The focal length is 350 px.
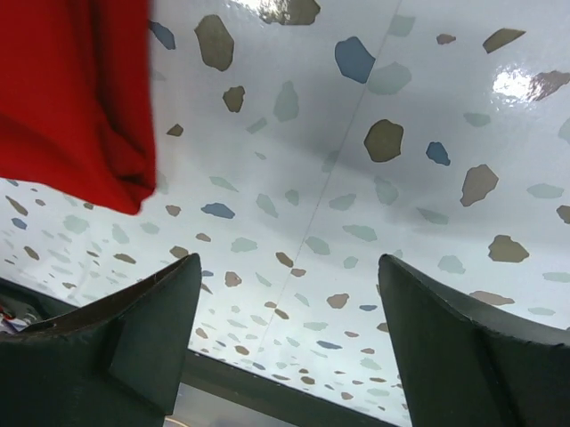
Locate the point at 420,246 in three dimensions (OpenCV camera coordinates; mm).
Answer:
(62, 13, 168)

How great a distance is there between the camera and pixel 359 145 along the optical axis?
5.41 inches

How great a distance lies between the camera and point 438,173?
0.448ft

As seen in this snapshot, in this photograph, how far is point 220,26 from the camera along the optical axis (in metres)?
0.12

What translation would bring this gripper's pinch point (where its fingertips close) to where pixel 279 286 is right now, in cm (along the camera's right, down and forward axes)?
(-0.7, 2.6, 7.8)

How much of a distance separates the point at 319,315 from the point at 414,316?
0.14 meters

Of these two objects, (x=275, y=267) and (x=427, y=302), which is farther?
(x=275, y=267)

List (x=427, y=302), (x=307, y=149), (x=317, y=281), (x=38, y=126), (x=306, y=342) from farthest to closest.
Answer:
1. (x=306, y=342)
2. (x=317, y=281)
3. (x=38, y=126)
4. (x=307, y=149)
5. (x=427, y=302)

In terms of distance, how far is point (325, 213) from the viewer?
169 mm

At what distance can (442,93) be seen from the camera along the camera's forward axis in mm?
115

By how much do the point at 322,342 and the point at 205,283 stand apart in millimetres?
101

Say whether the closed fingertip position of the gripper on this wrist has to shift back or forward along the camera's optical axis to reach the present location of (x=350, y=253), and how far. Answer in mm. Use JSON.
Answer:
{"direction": "forward", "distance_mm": 36}

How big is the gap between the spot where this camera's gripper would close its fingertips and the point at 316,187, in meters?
0.04

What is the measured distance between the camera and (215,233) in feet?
0.67

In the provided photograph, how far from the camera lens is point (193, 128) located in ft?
0.50

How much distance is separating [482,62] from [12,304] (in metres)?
0.49

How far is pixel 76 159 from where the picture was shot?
0.577 ft

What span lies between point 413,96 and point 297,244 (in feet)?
0.33

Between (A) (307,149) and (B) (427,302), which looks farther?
(A) (307,149)

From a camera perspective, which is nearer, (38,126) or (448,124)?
(448,124)

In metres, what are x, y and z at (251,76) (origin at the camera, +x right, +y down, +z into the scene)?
(-0.015, -0.052, 0.129)

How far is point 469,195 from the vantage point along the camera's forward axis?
5.50 inches

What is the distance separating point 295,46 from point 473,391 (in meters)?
0.11

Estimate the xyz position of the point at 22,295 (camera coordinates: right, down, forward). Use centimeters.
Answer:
(-29.0, 8.3, 37.2)

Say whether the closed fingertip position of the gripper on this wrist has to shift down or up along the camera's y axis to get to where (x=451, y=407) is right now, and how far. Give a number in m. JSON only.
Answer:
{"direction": "down", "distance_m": 0.027}

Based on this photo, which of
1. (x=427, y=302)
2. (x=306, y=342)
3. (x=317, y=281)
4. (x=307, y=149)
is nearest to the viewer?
(x=427, y=302)
